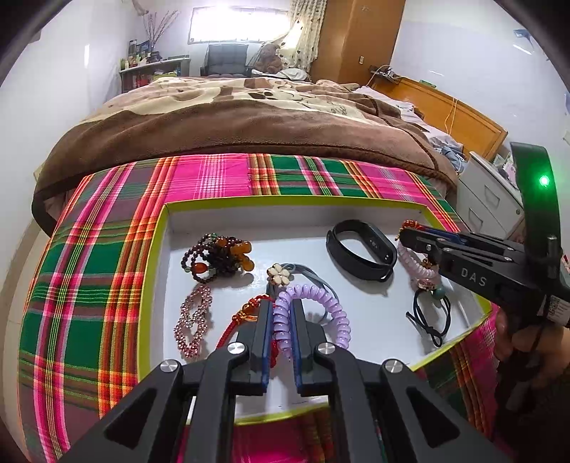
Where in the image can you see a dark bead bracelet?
(217, 260)

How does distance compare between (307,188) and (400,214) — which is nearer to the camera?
(400,214)

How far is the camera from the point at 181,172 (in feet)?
0.783

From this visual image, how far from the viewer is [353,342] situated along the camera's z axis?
0.451 ft

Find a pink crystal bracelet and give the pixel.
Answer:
(194, 321)

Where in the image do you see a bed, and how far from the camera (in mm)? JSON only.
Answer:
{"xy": [232, 118], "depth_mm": 551}

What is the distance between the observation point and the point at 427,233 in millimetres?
162

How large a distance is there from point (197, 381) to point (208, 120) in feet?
2.108

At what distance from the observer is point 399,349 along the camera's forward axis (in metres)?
0.136

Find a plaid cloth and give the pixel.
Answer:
(89, 271)

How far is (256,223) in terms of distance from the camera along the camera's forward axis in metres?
0.186

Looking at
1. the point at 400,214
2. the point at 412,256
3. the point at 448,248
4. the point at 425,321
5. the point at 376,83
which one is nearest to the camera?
the point at 448,248

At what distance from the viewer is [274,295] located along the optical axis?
5.82 inches

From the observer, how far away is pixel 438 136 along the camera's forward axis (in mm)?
923

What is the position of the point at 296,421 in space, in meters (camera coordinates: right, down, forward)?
(0.008, 0.102, 0.100)

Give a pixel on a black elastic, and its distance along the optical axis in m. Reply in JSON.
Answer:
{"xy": [431, 313], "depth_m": 0.160}

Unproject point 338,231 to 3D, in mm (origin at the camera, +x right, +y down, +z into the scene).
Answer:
(52, -17, 198)

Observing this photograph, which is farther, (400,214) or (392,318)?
(400,214)

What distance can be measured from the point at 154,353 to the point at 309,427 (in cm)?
10.1

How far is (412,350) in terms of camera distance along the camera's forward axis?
136 millimetres

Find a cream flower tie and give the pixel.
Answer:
(280, 275)

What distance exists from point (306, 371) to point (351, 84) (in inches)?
92.64

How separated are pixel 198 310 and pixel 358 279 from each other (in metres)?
0.126
